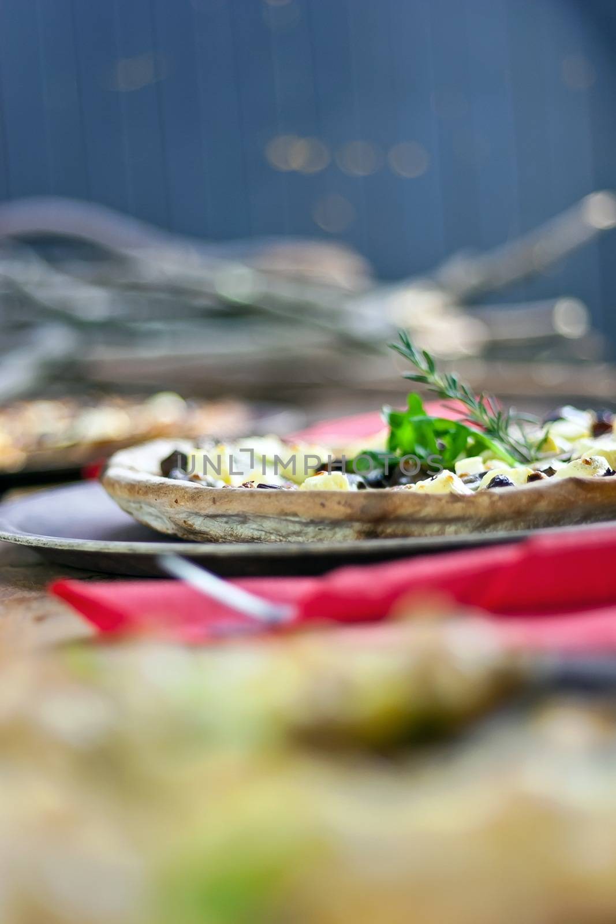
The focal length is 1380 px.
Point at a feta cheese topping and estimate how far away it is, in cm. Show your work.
Location: (441, 485)
Opposite edges: (406, 485), (466, 485)
Apparent size = 466 - 406 = 60 px
True size: about 2.8 cm
Depth = focal length * true size / apparent size = 1380 * 2.8 / 60 = 64.4 cm
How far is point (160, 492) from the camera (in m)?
0.66
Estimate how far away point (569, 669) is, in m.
0.45
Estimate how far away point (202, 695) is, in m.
0.45
